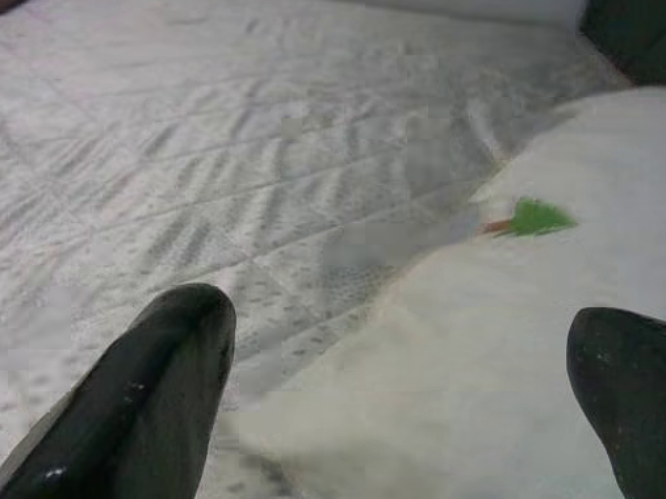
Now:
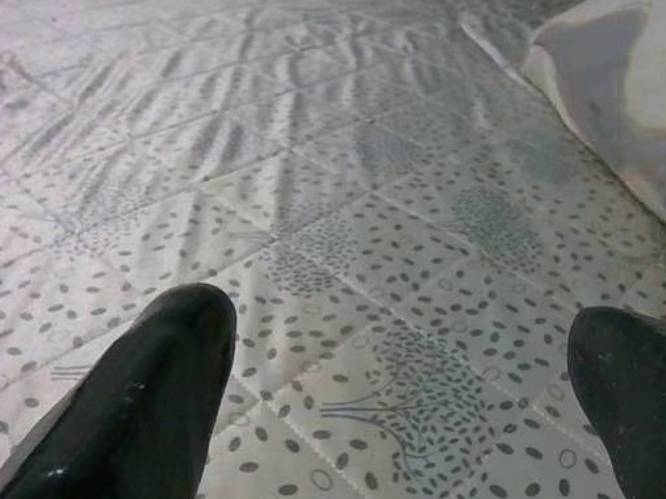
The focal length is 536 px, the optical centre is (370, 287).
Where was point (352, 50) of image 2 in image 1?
[348, 137]
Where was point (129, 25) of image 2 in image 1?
[130, 91]
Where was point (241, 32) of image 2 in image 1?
[240, 106]
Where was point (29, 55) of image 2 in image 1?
[20, 121]
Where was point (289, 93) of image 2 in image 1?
[268, 187]
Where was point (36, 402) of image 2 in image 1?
out of view
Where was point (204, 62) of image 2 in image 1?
[192, 141]
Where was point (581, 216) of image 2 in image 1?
hidden
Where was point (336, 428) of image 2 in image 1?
out of view
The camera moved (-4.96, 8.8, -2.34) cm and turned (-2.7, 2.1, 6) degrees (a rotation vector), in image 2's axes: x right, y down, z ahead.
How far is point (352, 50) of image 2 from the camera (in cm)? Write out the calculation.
Same point in image 1: (348, 137)
Lens distortion: small
Without the rotation = (348, 137) rotated by (2.7, -2.1, -6) degrees = (311, 113)
Shift in y = 113 - 50 = 63 px
Pixels from centre = 113 - 287 = -174 px
Depth = (focal length · move down - pixels from centre · move ahead) / shift = (536 · 8.8 - (-174) · (-2.34)) / 63 = (4716.8 - 407.16) / 63 = 4309.64 / 63 = 68.4 cm
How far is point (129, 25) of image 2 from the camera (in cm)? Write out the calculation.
Same point in image 1: (130, 91)
Lens distortion: small
Without the rotation = (130, 91) rotated by (2.7, -2.1, -6) degrees = (80, 86)
Shift in y = 86 - 25 = 61 px
Pixels from centre = 86 - 287 = -201 px
Depth = (focal length · move down - pixels from centre · move ahead) / shift = (536 · 8.8 - (-201) · (-2.34)) / 61 = (4716.8 - 470.34) / 61 = 4246.46 / 61 = 69.6 cm
